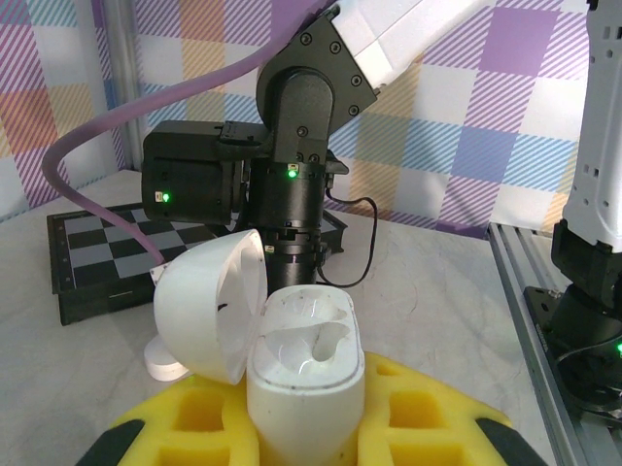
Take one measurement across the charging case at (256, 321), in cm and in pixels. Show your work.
True size ≈ 4.2 cm
Endpoints: (191, 250), (355, 429)
Apparent size = √((355 - 191)² + (429 - 250)²) = 243 px
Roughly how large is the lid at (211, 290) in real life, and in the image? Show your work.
True size ≈ 2.7 cm
Endpoints: (189, 369), (227, 235)
Apparent size = √((227 - 189)² + (369 - 235)²) = 139 px
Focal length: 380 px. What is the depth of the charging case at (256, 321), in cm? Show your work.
Distance from the camera = focal length · true size / apparent size = 380 · 4.2 / 243 = 6.6 cm
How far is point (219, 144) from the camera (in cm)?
24.3
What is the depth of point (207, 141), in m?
0.244
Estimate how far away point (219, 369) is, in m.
0.062
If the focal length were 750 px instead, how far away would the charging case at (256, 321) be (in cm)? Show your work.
Distance from the camera = focal length · true size / apparent size = 750 · 4.2 / 243 = 13.0 cm
